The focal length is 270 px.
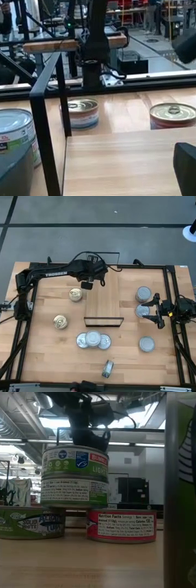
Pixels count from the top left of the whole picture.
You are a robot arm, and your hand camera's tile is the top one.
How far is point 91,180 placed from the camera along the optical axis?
30.0 cm

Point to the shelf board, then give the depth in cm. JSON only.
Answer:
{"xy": [135, 181], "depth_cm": 29.8}

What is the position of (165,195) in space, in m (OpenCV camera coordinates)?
(0.068, 0.100, 0.275)

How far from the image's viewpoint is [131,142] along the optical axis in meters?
0.381

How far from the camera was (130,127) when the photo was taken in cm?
57.5

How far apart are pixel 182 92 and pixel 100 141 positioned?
451 millimetres

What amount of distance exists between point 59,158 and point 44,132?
0.729 ft

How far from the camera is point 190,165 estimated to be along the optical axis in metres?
0.095

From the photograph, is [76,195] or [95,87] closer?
[76,195]

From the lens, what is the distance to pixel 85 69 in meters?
0.742

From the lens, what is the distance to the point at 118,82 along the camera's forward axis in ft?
2.697

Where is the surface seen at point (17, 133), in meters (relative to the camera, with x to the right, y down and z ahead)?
(-0.107, 0.048, 0.349)

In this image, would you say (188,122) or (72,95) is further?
(72,95)

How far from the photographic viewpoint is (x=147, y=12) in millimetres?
4116

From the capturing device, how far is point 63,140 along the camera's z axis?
19.17 inches

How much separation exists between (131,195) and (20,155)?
0.213 m

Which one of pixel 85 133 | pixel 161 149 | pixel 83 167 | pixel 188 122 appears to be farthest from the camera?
pixel 85 133

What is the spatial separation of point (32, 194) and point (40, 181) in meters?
0.027
